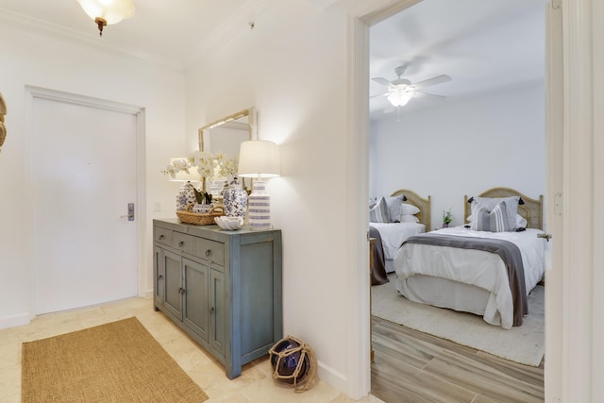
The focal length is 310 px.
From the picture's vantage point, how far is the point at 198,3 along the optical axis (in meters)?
2.41

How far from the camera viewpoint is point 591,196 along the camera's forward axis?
1045 millimetres

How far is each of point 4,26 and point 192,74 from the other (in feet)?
5.07

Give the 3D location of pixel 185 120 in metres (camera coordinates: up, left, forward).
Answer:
(0.95, 1.36, 3.61)

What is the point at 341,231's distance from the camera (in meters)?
1.80

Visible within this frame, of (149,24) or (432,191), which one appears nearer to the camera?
(149,24)

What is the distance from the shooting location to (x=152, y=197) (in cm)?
337

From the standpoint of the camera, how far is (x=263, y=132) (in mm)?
2375

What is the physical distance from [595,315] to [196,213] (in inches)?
93.5

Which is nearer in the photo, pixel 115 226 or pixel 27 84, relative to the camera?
pixel 27 84

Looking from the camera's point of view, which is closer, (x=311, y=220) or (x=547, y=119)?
(x=547, y=119)

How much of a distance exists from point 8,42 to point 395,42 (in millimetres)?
3443

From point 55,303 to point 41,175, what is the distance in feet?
4.05

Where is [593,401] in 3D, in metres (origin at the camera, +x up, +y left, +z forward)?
(-0.69, -1.00, 1.06)

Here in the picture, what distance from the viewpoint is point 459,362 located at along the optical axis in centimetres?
210

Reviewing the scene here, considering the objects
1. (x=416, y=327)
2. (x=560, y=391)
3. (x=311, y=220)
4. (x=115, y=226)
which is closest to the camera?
(x=560, y=391)

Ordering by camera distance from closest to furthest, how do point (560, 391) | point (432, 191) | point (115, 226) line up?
point (560, 391) < point (115, 226) < point (432, 191)

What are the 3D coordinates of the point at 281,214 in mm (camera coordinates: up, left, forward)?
(-95, 145, 2209)

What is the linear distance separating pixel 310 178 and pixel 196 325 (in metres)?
1.37

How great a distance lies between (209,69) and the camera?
313 cm

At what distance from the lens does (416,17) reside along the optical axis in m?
2.55

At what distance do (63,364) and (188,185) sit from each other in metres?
1.59

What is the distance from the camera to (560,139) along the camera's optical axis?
1145 mm
